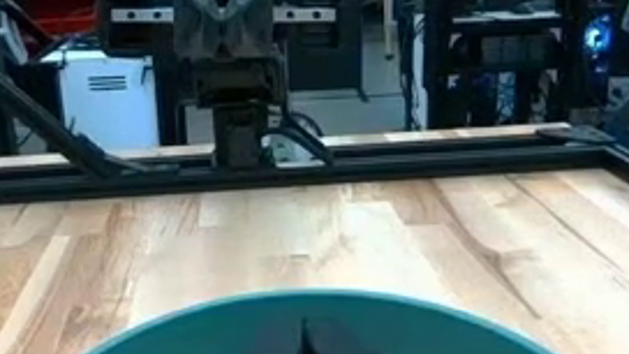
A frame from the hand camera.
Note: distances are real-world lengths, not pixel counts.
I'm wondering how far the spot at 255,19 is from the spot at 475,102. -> 2365 millimeters
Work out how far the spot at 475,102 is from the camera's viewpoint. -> 2832 millimeters
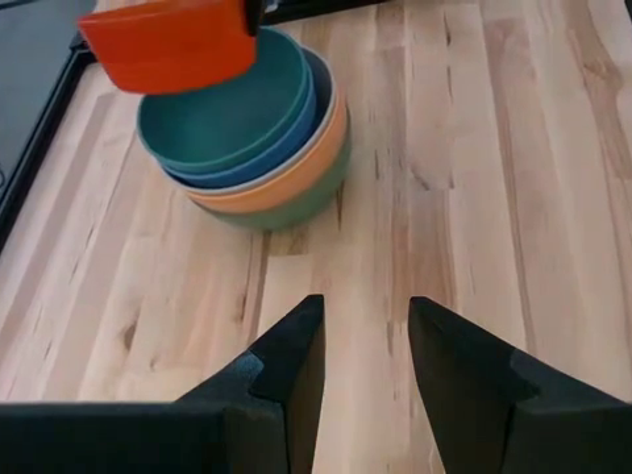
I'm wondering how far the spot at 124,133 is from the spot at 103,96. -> 103 millimeters
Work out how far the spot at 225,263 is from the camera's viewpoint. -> 428 millimeters
